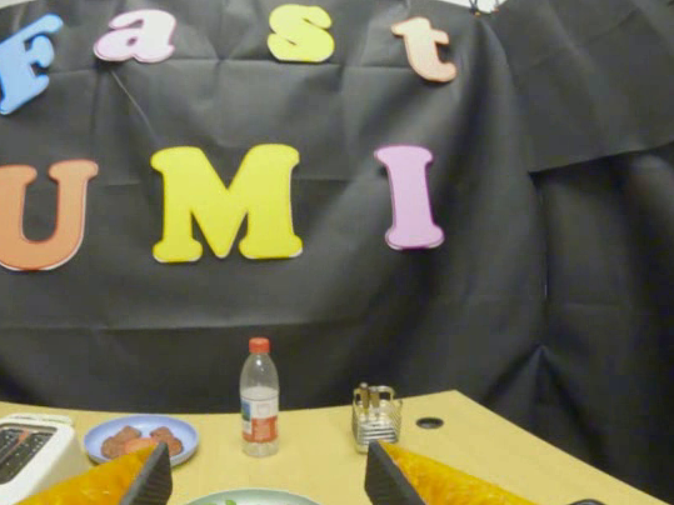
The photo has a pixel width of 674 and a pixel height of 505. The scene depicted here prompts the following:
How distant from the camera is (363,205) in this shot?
3.262 feet

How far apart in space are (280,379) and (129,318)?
15.49 inches

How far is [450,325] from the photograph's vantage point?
41.13 inches

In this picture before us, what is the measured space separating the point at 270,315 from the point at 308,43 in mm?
852

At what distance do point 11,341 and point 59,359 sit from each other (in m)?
0.14

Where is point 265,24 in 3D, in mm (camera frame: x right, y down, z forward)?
(-173, -749, 955)

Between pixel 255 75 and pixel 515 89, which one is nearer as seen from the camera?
pixel 255 75

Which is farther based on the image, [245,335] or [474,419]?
[245,335]

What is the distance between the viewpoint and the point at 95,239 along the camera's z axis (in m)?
0.80

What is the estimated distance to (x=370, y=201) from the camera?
1.00m

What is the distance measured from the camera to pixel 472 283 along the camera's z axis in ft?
3.46

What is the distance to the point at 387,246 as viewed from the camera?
1.00 metres

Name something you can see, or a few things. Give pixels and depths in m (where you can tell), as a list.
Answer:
- small water bottle [259, 398]
- blue plate [144, 429]: 0.600 m
- metal rack [377, 415]: 0.591 m
- white toaster [0, 458]: 0.219 m

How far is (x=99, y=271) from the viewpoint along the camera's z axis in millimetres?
799

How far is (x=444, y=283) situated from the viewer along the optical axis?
1048mm

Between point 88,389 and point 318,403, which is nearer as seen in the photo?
point 88,389

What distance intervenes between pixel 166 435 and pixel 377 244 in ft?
2.25

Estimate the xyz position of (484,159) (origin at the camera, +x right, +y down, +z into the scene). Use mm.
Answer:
(426, -305, 1068)
